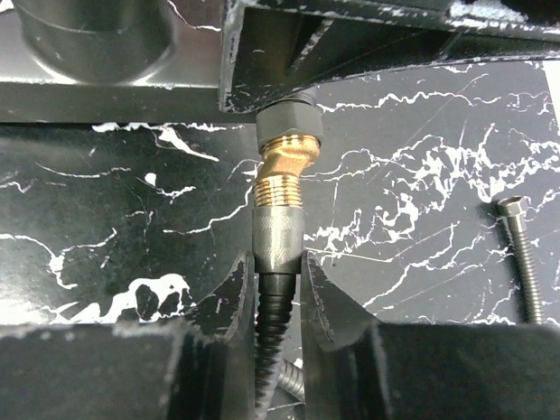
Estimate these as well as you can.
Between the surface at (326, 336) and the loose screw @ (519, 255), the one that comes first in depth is the surface at (326, 336).
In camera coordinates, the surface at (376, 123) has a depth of 27 cm.
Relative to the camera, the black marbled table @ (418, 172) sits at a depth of 29 cm.
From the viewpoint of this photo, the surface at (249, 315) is 8 cm away.
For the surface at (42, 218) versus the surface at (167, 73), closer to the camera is the surface at (167, 73).
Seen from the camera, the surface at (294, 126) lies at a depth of 14 cm.
